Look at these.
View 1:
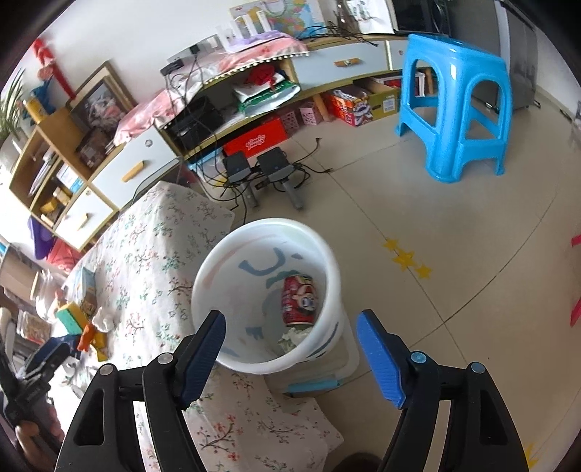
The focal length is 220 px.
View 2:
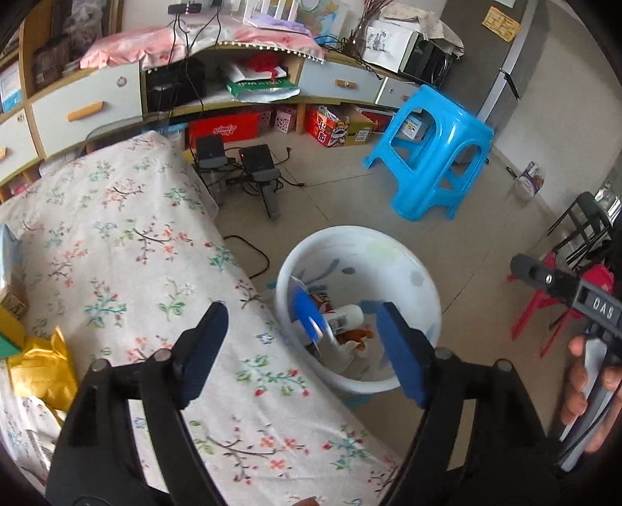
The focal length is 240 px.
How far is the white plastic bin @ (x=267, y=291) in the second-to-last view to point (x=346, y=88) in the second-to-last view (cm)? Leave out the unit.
94.8

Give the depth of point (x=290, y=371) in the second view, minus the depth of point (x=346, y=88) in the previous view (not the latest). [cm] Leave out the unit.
-62.4

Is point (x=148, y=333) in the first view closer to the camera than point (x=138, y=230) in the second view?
No

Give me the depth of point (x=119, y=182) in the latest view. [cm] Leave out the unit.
22.7

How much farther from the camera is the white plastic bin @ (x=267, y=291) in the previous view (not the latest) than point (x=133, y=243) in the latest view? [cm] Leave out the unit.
22.2

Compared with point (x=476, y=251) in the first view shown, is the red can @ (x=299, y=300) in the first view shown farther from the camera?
No

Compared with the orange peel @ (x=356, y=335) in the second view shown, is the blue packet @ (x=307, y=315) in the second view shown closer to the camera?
Yes

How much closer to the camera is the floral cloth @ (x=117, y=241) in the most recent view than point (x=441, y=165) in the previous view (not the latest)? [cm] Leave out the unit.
37.6

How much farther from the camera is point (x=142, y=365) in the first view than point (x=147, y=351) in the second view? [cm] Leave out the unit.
8.2

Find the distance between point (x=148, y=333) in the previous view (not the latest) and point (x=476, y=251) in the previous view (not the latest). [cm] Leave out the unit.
73.7

